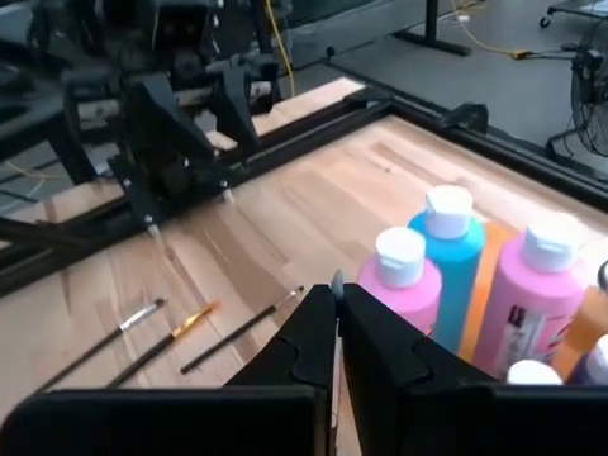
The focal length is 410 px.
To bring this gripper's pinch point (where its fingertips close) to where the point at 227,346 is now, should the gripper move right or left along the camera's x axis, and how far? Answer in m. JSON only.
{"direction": "left", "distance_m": 0.083}

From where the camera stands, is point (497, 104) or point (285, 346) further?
point (497, 104)

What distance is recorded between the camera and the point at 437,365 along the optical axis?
0.208 ft

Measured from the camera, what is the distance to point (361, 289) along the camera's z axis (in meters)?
0.099

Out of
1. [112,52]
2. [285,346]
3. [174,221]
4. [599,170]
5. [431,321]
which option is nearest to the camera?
[285,346]

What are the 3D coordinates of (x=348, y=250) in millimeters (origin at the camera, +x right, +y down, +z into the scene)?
(51, 25, 463)

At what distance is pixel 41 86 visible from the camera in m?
0.815

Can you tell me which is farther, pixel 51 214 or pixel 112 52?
pixel 51 214

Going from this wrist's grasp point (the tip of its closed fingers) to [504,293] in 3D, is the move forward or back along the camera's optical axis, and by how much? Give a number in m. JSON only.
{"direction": "forward", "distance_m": 0.136}

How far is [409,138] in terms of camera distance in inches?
24.40

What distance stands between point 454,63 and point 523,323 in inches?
120.85

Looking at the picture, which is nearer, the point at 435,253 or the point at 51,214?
the point at 435,253

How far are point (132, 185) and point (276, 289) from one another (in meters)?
0.283

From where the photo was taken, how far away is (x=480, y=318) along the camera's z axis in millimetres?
374

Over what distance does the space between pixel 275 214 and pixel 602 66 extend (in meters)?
1.793

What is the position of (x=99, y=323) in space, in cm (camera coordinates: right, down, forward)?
(-21.6, 10.1, 43.1)

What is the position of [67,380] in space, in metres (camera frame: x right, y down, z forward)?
(-0.223, 0.144, 0.384)

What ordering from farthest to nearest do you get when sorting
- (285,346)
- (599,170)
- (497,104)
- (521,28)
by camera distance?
(521,28) → (497,104) → (599,170) → (285,346)

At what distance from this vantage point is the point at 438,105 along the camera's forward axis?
8.111 ft

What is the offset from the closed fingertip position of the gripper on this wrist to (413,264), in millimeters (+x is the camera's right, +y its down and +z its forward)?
(50, 1, 116)

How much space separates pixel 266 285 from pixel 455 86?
8.530ft

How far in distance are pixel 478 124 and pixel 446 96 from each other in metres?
2.140

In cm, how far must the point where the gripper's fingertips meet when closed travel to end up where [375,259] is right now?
14.2

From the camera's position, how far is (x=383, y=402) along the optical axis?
6.6cm

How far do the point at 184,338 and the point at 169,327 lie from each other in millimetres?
25

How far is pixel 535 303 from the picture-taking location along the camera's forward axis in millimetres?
231

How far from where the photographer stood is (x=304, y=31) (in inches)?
151.40
